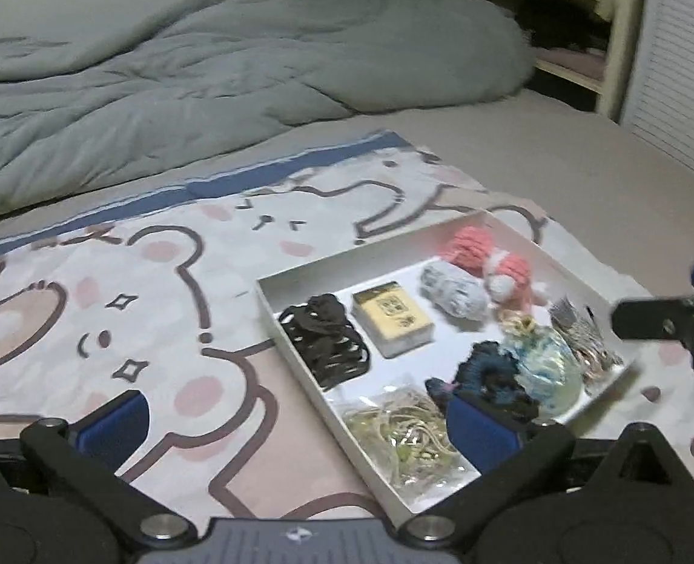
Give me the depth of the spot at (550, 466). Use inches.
3.2
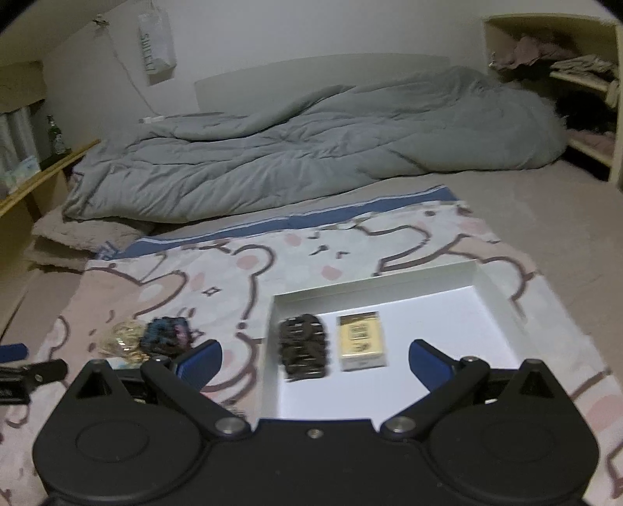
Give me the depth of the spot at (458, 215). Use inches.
22.0
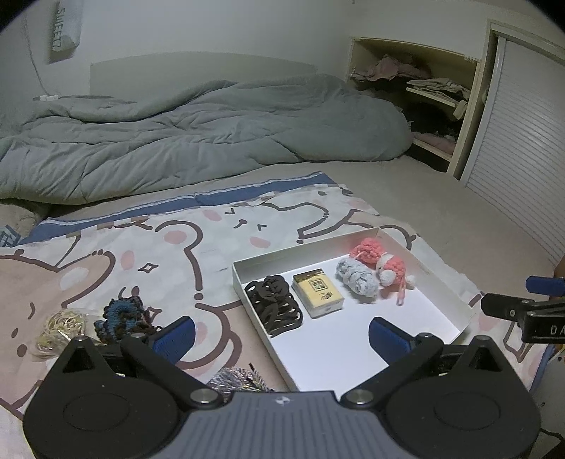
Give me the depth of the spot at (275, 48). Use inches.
40.6
